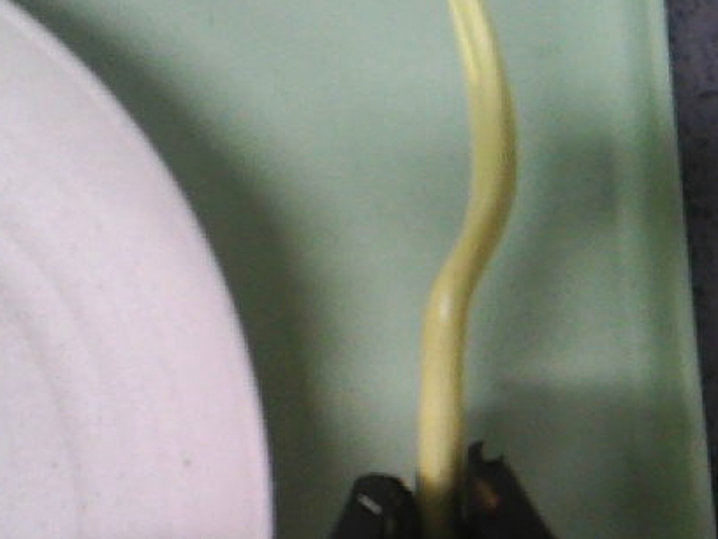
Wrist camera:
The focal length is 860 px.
**does pixel (280,423) sit closer to the lens than pixel (512,516) does
Write 1 for yes and 0 for no.**
0

**What distance is pixel (249,115) from the camera at in cm? Digits only.**
17.3

**How far from the camera would you say pixel (20,367) is in cm? Digits only.**
16.2

**Pixel (652,395) to pixel (249,115), how far in cm? Digits only.**
9.3

